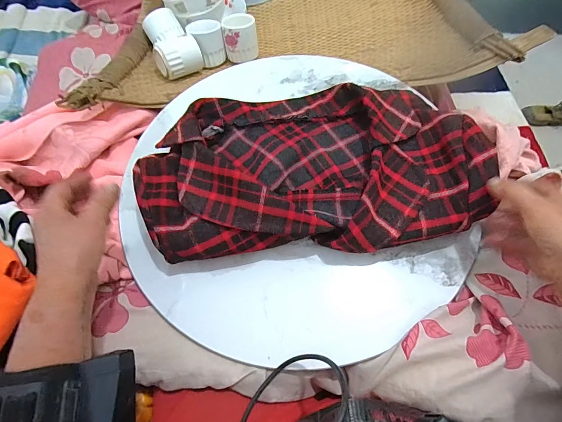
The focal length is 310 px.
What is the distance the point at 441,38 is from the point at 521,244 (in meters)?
0.425

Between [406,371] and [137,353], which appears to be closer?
[406,371]

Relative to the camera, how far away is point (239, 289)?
0.371m

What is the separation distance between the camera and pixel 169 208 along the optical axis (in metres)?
0.364

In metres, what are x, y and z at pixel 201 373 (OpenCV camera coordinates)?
(-0.085, 0.173, 0.333)

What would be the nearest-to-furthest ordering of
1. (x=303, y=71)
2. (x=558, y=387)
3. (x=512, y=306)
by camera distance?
1. (x=558, y=387)
2. (x=512, y=306)
3. (x=303, y=71)

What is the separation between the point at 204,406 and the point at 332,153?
32.9 cm

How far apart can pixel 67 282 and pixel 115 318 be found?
0.127 m

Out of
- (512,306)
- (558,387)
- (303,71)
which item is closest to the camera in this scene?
(558,387)

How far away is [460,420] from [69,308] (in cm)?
34.7

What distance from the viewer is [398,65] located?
55.3 centimetres

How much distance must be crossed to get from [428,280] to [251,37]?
53.3cm

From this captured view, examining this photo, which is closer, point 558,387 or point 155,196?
point 558,387

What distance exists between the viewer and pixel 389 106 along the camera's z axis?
41.3 cm

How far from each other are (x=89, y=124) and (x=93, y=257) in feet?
1.004

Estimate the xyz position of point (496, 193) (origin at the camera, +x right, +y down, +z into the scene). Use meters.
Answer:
(0.223, -0.018, 0.323)

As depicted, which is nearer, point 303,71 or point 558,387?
point 558,387

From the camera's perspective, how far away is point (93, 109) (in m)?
0.483

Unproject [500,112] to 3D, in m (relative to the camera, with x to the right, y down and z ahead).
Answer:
(0.488, -0.220, 0.695)

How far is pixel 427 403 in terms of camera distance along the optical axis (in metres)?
0.290

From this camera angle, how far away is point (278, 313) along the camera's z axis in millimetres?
357

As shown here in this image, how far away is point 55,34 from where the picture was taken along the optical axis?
3.025ft

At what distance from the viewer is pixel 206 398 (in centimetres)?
33.5
